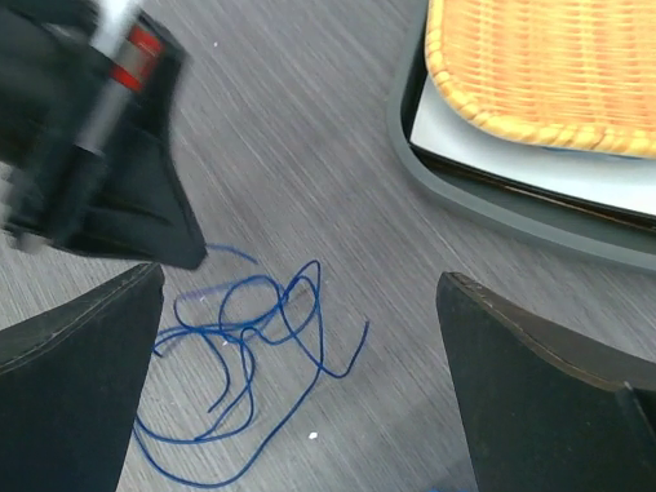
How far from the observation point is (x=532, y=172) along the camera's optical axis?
0.315 meters

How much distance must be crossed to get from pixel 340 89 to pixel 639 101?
0.640ft

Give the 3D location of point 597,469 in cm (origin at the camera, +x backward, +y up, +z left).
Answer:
(-7.2, -3.1, -3.7)

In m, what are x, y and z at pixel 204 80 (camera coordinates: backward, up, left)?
(-0.391, 0.131, 0.098)

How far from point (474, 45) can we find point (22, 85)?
0.244m

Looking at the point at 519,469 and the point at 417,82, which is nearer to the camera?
the point at 519,469

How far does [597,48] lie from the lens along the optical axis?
0.308m

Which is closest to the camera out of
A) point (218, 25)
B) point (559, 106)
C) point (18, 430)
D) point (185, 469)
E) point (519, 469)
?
point (18, 430)

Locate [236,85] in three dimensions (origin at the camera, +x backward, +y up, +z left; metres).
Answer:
(-0.388, 0.126, 0.071)

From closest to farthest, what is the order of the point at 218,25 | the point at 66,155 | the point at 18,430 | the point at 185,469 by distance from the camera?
the point at 18,430 → the point at 66,155 → the point at 185,469 → the point at 218,25

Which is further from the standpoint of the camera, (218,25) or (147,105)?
(218,25)

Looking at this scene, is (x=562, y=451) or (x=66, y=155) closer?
(x=562, y=451)

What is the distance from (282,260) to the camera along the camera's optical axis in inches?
13.60

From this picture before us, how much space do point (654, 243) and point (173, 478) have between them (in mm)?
329

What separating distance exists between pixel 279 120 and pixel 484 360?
0.298 meters

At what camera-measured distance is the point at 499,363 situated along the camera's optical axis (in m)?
0.105

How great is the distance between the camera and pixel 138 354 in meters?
0.130

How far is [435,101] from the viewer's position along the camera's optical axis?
32.9cm

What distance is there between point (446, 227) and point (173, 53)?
0.724ft

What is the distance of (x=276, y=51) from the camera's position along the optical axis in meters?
0.395

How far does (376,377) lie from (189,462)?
12.6 cm

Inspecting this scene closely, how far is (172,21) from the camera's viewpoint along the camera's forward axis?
41.0 cm

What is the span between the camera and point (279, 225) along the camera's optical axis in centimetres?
35.3
